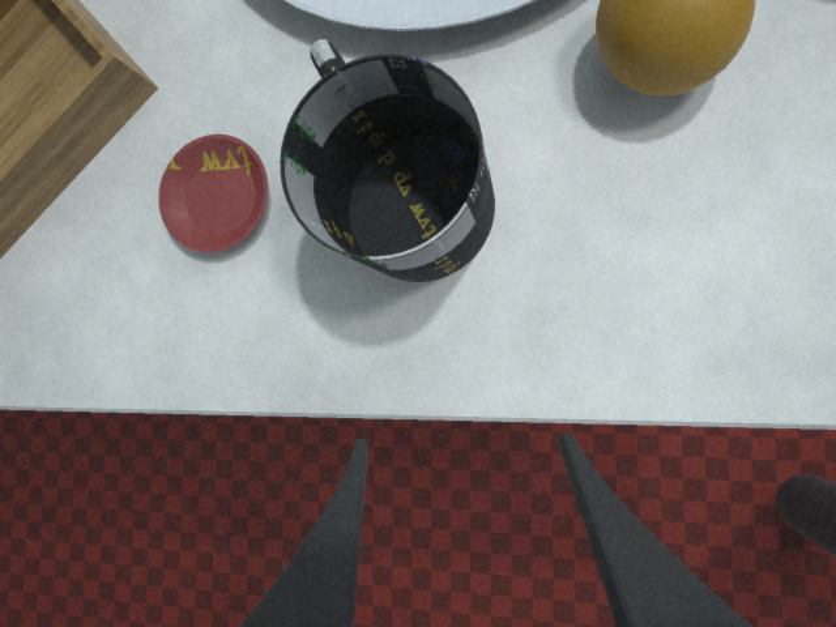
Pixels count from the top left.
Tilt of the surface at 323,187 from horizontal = 89 degrees
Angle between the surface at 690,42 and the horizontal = 49 degrees
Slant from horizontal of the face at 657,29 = 38 degrees
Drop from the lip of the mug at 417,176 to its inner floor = 0.070 metres
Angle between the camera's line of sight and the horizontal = 77 degrees
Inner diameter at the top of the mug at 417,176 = 0.070 metres
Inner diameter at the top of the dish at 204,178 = 0.054 metres
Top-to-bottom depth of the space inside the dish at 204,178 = 0.007 metres
